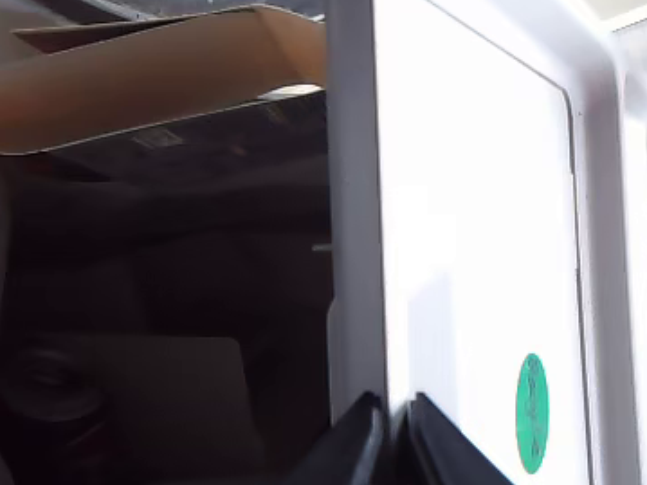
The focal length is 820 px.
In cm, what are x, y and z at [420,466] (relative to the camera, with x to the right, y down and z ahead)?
(1.3, 2.9, 10.5)

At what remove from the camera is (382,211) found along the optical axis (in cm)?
12.2

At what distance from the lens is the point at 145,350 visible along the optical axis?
0.540 metres

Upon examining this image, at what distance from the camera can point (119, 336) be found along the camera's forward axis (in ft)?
1.792

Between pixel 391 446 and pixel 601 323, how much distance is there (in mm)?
162

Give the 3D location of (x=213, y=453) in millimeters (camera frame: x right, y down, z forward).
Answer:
(-71, 136, 536)

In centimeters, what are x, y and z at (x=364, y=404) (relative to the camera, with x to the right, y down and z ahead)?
(0.6, 2.4, 12.2)

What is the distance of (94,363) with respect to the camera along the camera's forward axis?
1.819ft

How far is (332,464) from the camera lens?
103 mm

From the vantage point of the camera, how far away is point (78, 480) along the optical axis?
1.772 feet

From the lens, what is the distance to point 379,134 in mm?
123

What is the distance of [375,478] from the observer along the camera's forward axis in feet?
0.380

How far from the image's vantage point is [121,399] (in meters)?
0.552
